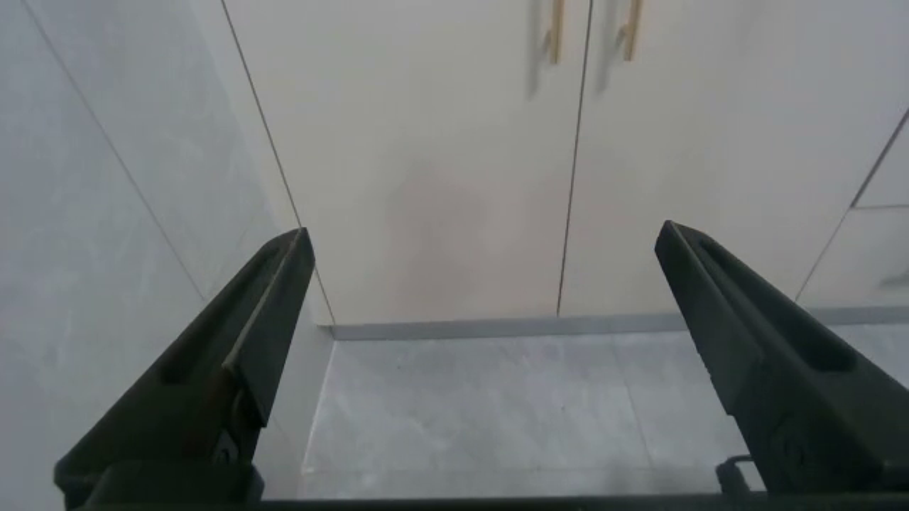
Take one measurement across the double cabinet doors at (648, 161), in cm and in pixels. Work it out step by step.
Physical size: about 77.0 cm
Opposite edges: (280, 161), (872, 161)
Size in pixels = 872 - 280 = 592 px
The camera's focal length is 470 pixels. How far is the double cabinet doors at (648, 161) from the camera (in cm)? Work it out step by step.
Distance from the camera = focal length * physical size / size in pixels = 470 * 77.0 / 592 = 61.1 cm
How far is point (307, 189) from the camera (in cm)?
62.1
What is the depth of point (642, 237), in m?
0.684
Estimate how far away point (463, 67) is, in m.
0.520
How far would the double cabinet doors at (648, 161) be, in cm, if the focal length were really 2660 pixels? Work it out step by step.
Distance from the camera = focal length * physical size / size in pixels = 2660 * 77.0 / 592 = 346.0 cm
